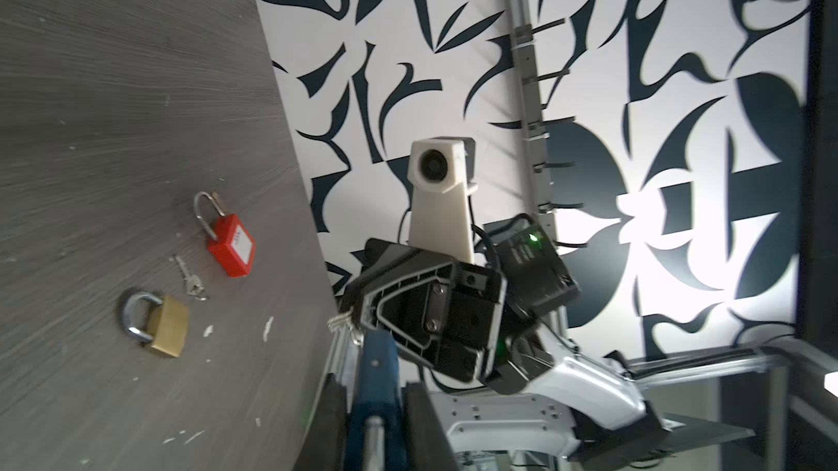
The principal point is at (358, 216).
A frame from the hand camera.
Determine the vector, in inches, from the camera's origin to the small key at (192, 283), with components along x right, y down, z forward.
(-5.9, 2.4, 11.4)
